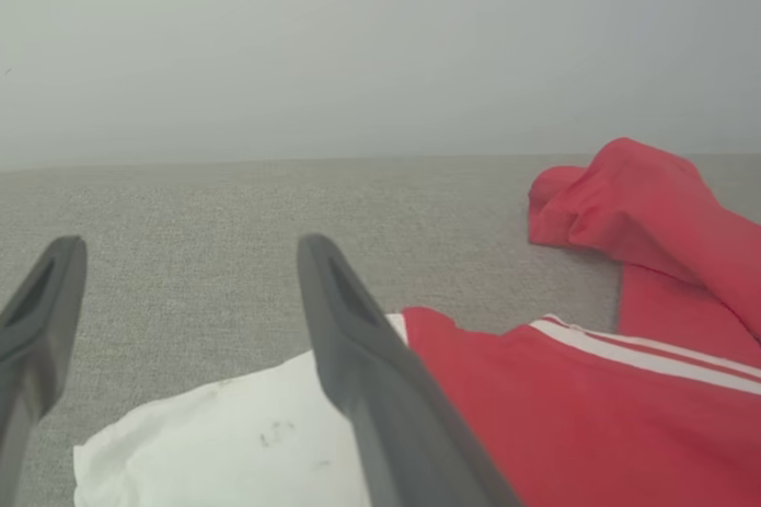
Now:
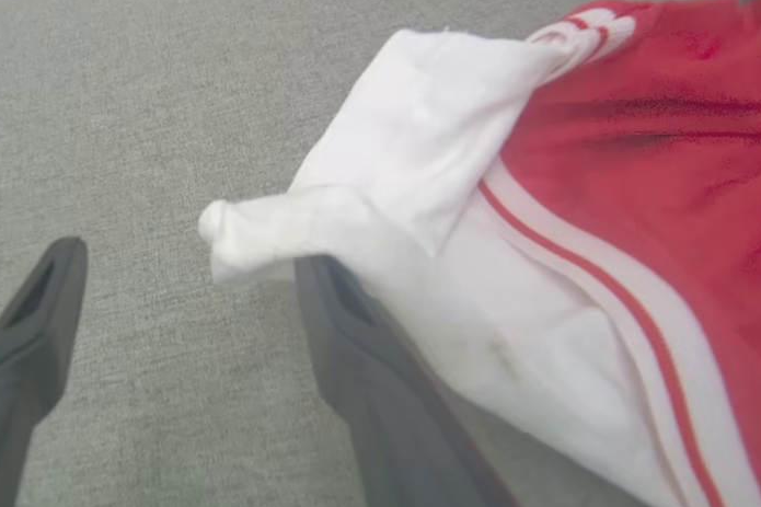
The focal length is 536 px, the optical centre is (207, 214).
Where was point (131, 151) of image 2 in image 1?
[193, 340]
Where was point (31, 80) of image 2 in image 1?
[127, 251]
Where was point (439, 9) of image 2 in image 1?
[473, 288]
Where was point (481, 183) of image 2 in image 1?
hidden
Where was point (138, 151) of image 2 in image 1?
[198, 342]
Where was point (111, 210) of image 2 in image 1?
[164, 388]
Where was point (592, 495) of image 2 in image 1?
out of view
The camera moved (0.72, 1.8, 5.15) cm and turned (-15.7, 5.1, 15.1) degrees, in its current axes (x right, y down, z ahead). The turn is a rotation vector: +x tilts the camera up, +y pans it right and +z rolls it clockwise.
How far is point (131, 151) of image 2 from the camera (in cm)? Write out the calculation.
Same point in image 1: (193, 340)
Lens distortion: small
Without the rotation = (193, 340) rotated by (15.7, -5.1, -15.1) degrees = (160, 198)
Disparity in y = 198 - 151 = 47 px
Pixels from centre = 198 - 214 = -16 px
Depth = (focal length · move down - pixels from centre · move ahead) / disparity = (536 · 1.8 - (-16) · 5.15) / 47 = (964.8 - (-82.4)) / 47 = 1047.2 / 47 = 22.3 cm
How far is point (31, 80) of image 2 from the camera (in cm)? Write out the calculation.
Same point in image 1: (127, 251)
Lens distortion: small
Without the rotation = (127, 251) rotated by (15.7, -5.1, -15.1) degrees = (69, 130)
Disparity in y = 130 - 80 = 50 px
Pixels from centre = 130 - 214 = -84 px
Depth = (focal length · move down - pixels from centre · move ahead) / disparity = (536 · 1.8 - (-84) · 5.15) / 50 = (964.8 - (-432.6)) / 50 = 1397.4 / 50 = 27.9 cm
